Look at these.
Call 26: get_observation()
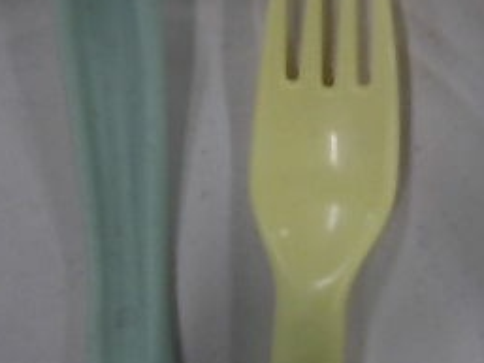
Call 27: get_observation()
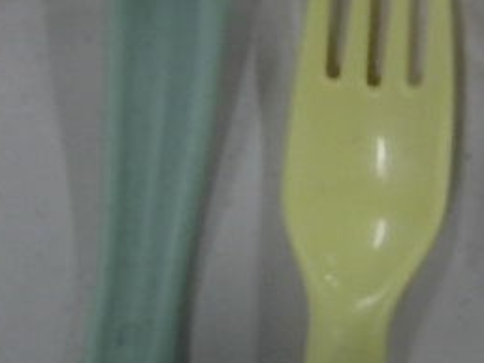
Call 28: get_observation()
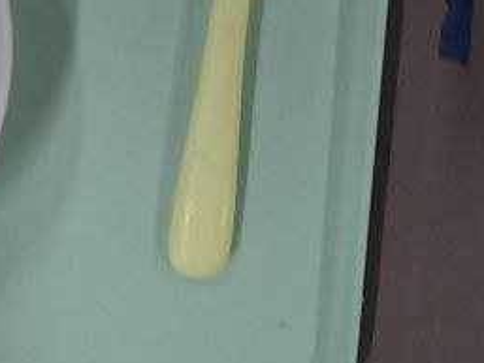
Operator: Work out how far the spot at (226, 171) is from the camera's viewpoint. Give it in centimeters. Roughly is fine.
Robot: 30
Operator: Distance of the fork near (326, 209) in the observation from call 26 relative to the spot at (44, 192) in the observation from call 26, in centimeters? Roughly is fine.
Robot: 5
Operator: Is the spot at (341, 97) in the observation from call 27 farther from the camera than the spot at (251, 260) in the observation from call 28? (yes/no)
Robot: No
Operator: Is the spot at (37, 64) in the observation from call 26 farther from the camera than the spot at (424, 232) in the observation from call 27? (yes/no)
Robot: Yes
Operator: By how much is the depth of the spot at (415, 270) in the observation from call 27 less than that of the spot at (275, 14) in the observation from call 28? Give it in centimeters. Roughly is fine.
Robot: 16
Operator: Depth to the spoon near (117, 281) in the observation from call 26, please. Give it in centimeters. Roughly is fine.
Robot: 16
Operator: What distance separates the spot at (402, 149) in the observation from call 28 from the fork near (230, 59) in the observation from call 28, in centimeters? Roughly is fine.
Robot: 7
